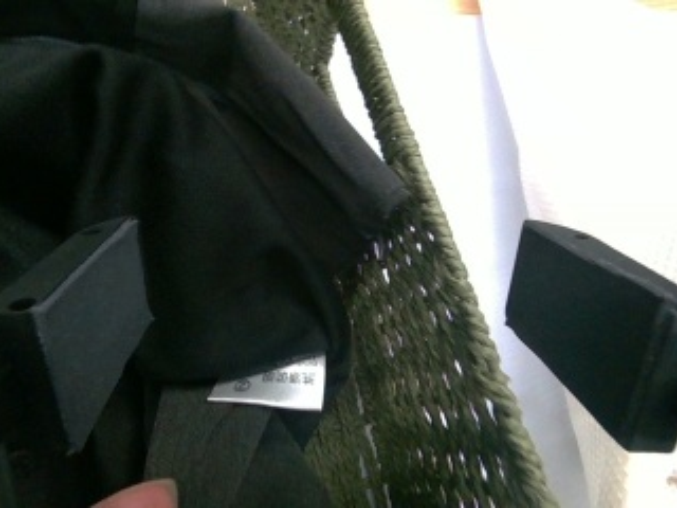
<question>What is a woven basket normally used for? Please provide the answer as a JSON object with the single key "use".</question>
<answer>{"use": "holding, storing or carrying items"}</answer>
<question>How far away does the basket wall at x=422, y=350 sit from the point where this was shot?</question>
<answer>17.7 centimeters</answer>
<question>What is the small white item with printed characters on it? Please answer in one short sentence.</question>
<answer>It is a fabric label.</answer>
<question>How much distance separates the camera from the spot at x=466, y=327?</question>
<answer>15.0 centimeters</answer>
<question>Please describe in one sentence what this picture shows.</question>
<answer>The picture shows a dark piece of fabric with a white label lying in a green woven container, seen between two dark gripper jaws, with a fingertip at the lower edge and pale surfaces to the right.</answer>
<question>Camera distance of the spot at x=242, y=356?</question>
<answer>14.3 centimeters</answer>
